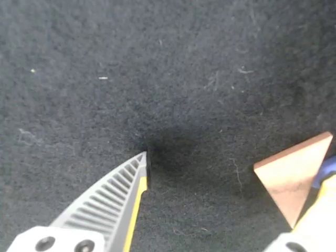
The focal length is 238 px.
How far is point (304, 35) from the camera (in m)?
0.085
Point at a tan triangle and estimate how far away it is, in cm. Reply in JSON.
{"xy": [294, 176], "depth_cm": 11.6}
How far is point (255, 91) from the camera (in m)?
0.097
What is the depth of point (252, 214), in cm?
13.9
